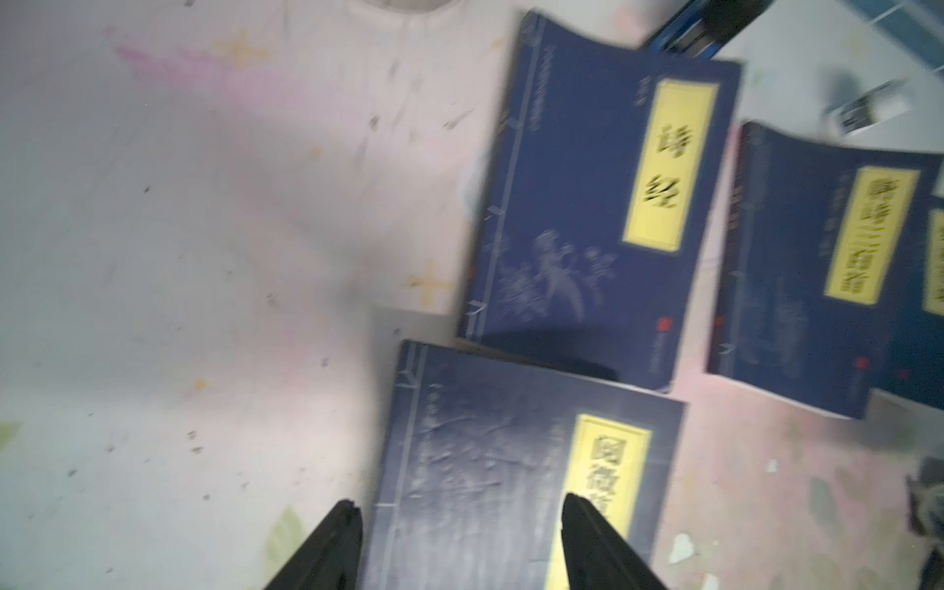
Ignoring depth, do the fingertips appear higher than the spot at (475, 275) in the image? no
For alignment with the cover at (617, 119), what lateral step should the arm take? right by 9.3cm
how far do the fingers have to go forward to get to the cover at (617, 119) 16.2cm
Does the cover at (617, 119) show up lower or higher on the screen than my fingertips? higher
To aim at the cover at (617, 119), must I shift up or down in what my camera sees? up
